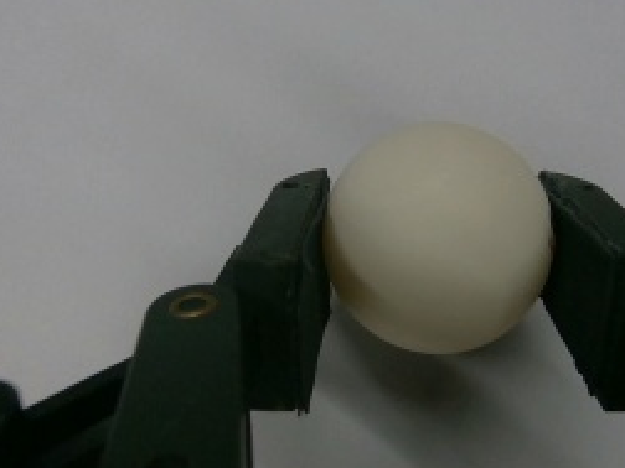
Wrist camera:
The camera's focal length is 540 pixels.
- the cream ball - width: 34 millimeters
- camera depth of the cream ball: 71 millimeters
